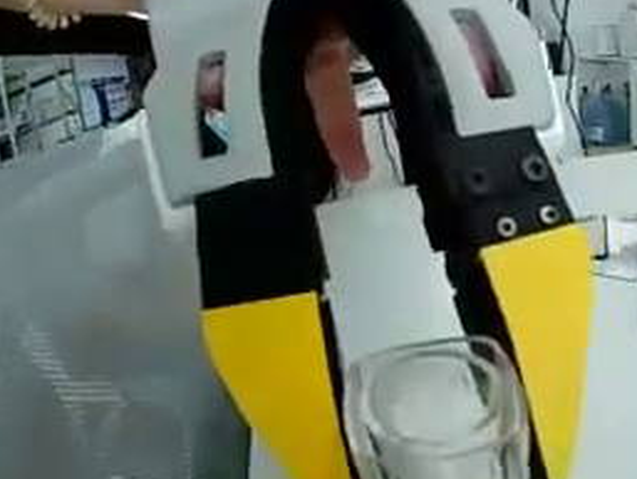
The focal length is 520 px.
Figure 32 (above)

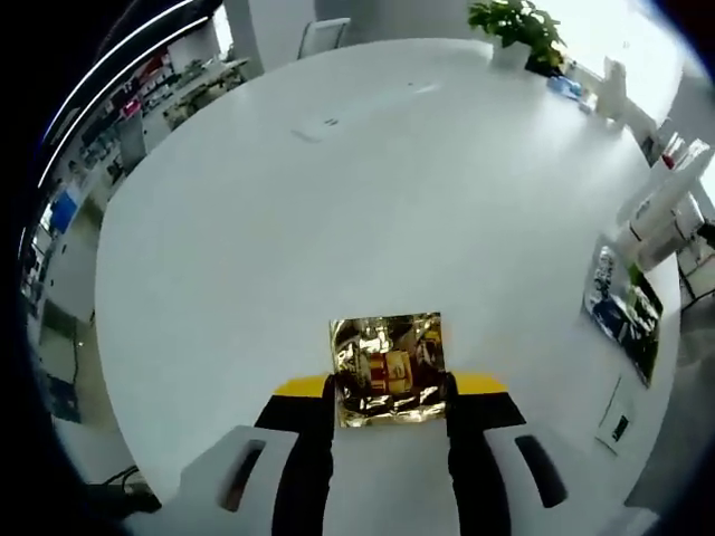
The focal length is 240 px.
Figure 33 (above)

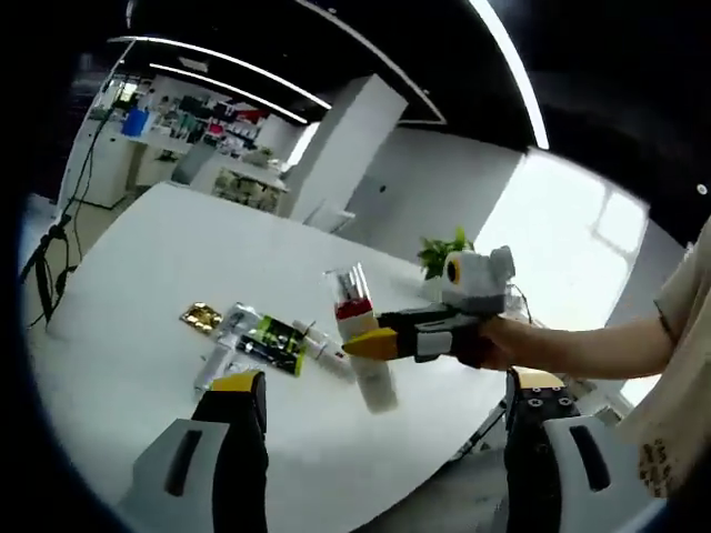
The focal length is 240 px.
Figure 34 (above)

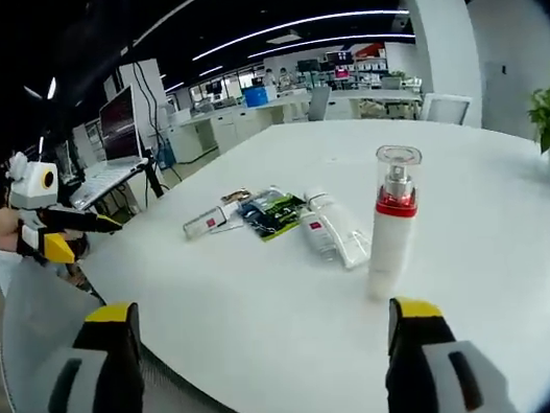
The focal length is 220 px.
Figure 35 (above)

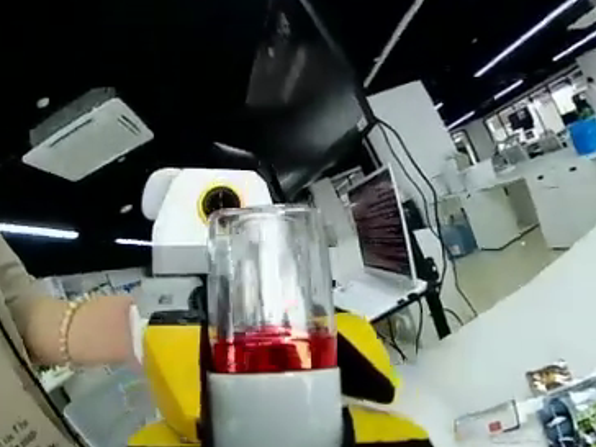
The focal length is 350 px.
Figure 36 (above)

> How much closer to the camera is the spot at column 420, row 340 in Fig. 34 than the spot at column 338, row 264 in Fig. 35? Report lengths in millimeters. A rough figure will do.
80 mm
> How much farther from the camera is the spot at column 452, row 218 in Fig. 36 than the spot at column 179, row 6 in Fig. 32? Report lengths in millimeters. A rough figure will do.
3782 mm
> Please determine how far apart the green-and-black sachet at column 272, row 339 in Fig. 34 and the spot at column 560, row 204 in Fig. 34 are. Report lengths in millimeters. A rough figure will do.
2737 mm
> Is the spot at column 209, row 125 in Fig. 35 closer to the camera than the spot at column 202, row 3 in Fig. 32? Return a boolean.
False
